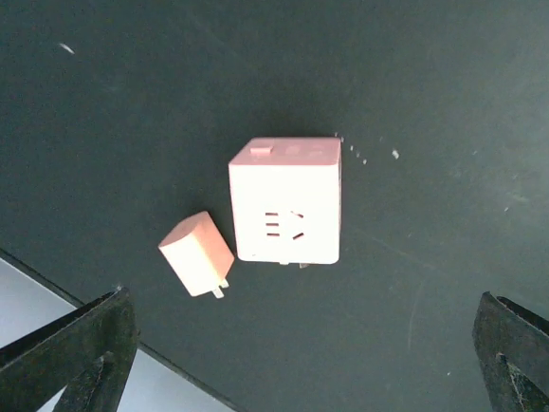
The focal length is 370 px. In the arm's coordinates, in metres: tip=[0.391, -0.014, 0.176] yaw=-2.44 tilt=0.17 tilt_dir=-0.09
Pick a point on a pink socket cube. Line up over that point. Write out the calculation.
Pink socket cube: pixel (284, 201)
Going straight down, the gripper lands at: (333, 186)
Offset right in the picture ≈ -0.025 m
Offset up in the picture ≈ -0.010 m
Picture right, in the arm's axes = (cos(yaw), sin(yaw)) = (cos(-2.44), sin(-2.44)) = (-0.764, -0.645)
Picture up, in the arm's axes = (-sin(yaw), cos(yaw)) = (0.645, -0.764)
Move = offset right × picture right + offset up × picture up = -0.025 × (-0.764, -0.645) + (-0.010) × (0.645, -0.764) = (0.013, 0.024) m
Target = tip + move = (0.391, -0.014) + (0.013, 0.024) = (0.404, 0.010) m
Length of the move = √(0.013² + 0.024²) = 0.027 m
Lined up to begin with (within 0.02 m)? 0.027 ≥ 0.02, so no
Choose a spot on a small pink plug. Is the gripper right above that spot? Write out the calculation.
Small pink plug: pixel (196, 252)
Going straight down, the gripper lands at: (333, 186)
Offset right in the picture ≈ -0.088 m
Offset up in the picture ≈ -0.055 m
Picture right, in the arm's axes = (cos(yaw), sin(yaw)) = (cos(-2.44), sin(-2.44)) = (-0.764, -0.645)
Picture up, in the arm's axes = (-sin(yaw), cos(yaw)) = (0.645, -0.764)
Move = offset right × picture right + offset up × picture up = -0.088 × (-0.764, -0.645) + (-0.055) × (0.645, -0.764) = (0.032, 0.099) m
Target = tip + move = (0.391, -0.014) + (0.032, 0.099) = (0.423, 0.085) m
Length of the move = √(0.032² + 0.099²) = 0.104 m
Lined up (within 0.02 m)? 0.104 ≥ 0.02, so no
